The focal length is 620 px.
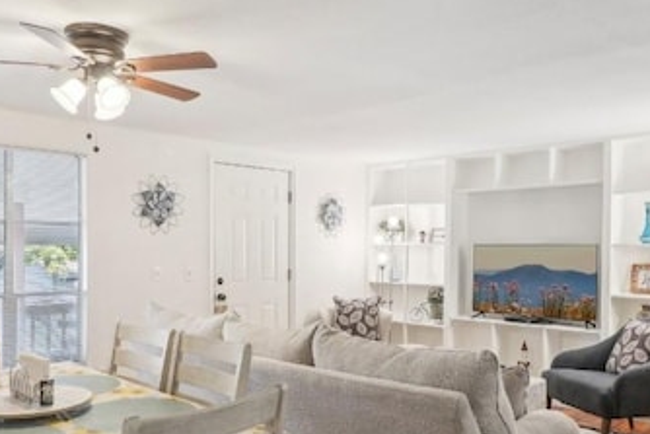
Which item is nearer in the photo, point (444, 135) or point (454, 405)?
point (454, 405)

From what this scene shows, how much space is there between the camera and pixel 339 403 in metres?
2.42

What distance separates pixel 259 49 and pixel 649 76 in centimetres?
214

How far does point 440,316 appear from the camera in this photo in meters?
6.36

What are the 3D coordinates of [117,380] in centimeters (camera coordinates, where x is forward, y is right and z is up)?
(242, -84, -66)

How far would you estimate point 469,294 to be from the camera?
6.27 m

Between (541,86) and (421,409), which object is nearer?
(421,409)

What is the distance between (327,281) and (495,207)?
1.82 m

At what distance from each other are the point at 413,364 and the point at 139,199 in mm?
3196

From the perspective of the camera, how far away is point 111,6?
2.49 metres

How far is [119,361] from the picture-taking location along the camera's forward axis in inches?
108

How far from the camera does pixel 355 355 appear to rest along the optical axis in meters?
2.52

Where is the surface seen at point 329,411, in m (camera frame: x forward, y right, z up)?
(2.46, 0.02, -0.79)

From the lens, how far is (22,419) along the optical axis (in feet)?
5.95

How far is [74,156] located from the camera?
14.9 feet

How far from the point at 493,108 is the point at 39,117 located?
3122 mm

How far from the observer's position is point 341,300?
6.19m

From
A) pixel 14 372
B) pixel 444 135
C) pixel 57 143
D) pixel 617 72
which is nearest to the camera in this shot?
pixel 14 372

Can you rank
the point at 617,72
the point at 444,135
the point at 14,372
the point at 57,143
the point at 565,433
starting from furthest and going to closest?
the point at 444,135, the point at 57,143, the point at 617,72, the point at 565,433, the point at 14,372

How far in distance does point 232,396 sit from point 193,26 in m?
1.58

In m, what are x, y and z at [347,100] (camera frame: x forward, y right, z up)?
(4.06, 0.13, 0.73)

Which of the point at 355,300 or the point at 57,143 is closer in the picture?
the point at 57,143

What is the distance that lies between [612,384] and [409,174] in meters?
3.34
